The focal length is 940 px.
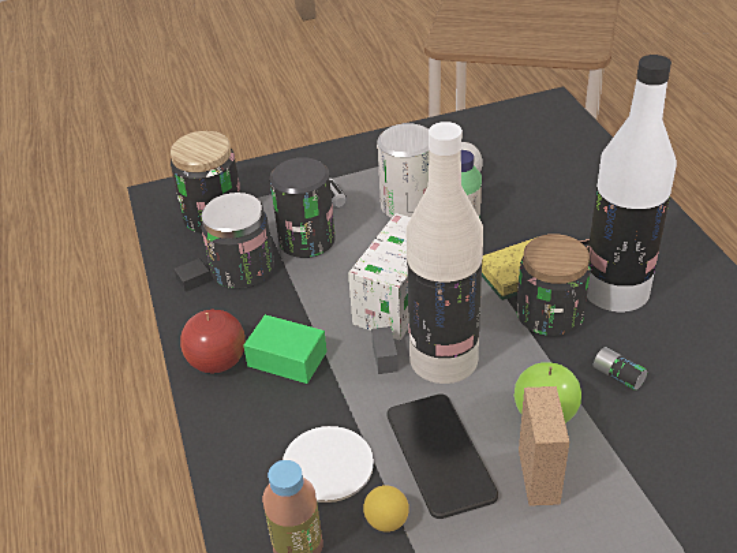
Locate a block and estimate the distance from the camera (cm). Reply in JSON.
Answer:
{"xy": [285, 348], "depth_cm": 103.9}

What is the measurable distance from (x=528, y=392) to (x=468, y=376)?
15.4 centimetres

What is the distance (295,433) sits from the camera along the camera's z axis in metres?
1.000

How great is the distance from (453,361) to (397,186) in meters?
0.290

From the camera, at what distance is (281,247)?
1.216 m

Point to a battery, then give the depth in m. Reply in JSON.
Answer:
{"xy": [620, 367], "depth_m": 1.018}

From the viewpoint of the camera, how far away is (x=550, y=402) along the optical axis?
0.888 m

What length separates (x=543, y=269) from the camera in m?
1.028

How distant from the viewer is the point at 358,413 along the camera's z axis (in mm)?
1014

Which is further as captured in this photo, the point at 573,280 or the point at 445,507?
the point at 573,280

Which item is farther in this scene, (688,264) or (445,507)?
(688,264)

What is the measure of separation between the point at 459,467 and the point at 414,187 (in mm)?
406

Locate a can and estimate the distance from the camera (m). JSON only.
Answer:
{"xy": [403, 168], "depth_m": 1.193}

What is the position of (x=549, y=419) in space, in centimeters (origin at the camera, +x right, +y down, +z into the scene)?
(16.5, 13.1, 87.2)

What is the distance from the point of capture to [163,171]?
277.9cm

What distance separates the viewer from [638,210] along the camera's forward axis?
40.00 inches

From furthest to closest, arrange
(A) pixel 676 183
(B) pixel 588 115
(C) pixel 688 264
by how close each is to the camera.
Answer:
(A) pixel 676 183
(B) pixel 588 115
(C) pixel 688 264

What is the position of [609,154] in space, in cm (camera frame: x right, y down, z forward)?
(25.1, -12.7, 100.8)

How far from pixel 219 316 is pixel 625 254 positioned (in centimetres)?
45.4

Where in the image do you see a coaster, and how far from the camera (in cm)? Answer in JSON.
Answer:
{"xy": [332, 462], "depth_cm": 96.1}

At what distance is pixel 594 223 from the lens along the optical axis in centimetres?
106.9
